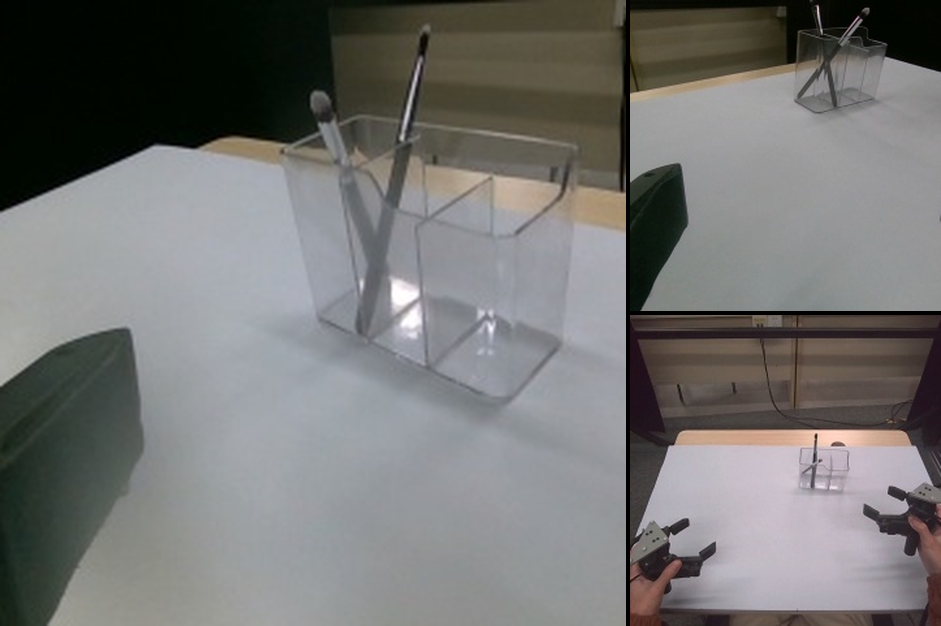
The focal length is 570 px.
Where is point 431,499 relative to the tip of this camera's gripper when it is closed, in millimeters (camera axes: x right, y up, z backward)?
(29, -66, -104)

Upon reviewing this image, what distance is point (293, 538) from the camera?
0.704ft

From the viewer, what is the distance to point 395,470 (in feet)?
0.757

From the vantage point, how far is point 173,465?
25.6 centimetres

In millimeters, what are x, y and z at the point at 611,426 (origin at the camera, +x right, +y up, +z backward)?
(124, -47, -226)

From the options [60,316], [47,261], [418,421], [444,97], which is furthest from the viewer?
[444,97]

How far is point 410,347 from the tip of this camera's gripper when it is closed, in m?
0.168

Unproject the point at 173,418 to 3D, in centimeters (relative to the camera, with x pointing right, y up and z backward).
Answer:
(-6.7, -5.2, -28.2)

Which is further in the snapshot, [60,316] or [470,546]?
[60,316]

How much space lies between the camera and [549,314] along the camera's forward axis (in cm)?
24.7

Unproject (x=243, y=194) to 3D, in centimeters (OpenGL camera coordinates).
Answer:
(-6.0, 10.4, -50.4)

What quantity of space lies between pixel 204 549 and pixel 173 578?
0.047ft

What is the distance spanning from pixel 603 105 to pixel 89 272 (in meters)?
1.266

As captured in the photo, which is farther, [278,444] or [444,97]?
[444,97]

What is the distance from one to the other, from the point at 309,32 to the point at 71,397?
136.4 cm

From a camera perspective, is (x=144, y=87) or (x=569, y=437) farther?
(x=144, y=87)

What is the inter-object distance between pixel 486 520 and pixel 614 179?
138.7cm

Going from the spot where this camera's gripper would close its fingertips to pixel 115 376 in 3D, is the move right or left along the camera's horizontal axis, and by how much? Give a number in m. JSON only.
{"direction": "left", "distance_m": 0.045}

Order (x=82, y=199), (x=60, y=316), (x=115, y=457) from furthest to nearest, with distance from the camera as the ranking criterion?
(x=82, y=199)
(x=60, y=316)
(x=115, y=457)

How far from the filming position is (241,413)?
0.276 meters

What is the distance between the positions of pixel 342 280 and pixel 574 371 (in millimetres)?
120

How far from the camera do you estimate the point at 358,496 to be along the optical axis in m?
0.224

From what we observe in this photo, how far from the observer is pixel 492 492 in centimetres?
21.3

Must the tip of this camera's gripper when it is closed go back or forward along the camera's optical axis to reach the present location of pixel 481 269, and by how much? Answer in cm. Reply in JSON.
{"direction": "forward", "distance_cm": 10.5}

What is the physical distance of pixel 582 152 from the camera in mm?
1348

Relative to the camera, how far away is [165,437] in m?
0.273

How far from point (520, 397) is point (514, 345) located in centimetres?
3.0
